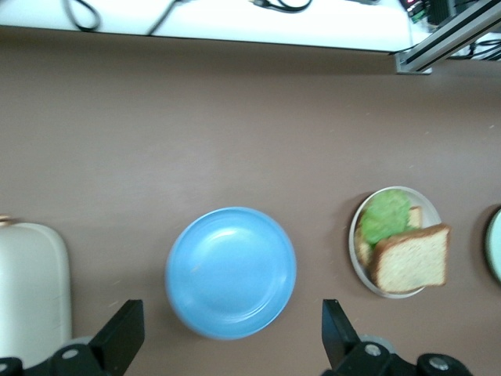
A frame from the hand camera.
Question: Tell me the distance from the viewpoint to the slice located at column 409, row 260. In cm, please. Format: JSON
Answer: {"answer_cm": 51.4}

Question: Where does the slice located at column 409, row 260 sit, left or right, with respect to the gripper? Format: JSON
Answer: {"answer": "right"}

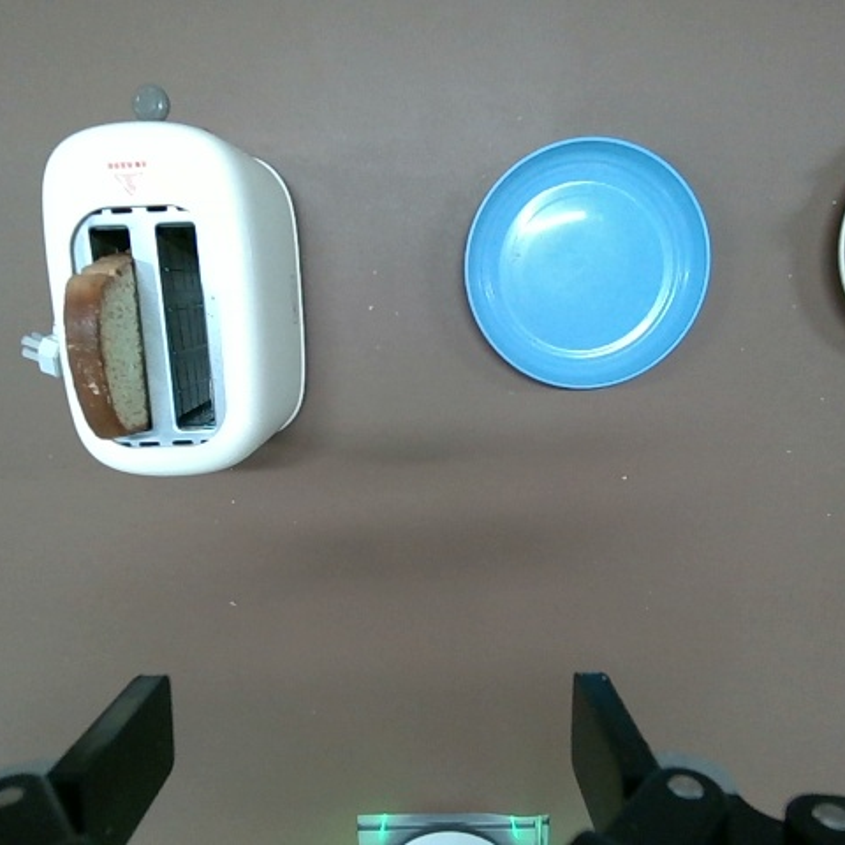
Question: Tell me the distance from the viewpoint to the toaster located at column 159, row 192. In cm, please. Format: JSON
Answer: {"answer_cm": 40.7}

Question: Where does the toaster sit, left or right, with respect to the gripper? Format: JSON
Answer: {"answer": "left"}

